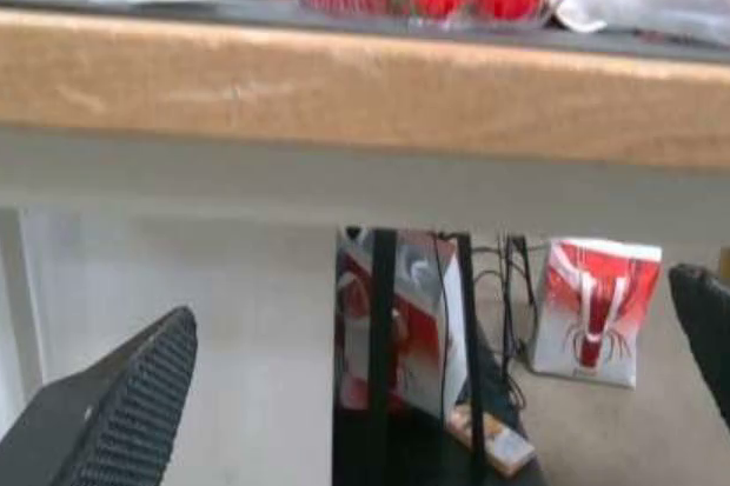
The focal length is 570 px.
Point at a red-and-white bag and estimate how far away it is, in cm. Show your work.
Position in the image: (599, 283)
Opposite edges: (538, 300), (642, 317)
Size in pixels = sqrt((642 - 538)**2 + (317 - 300)**2) = 105 px
Actual size ~ 26.9 cm
Distance from the camera = focal length * actual size / size in pixels = 570 * 26.9 / 105 = 146.0 cm
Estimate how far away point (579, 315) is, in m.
1.517
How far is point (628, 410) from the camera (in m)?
1.488
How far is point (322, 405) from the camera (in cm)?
91.4
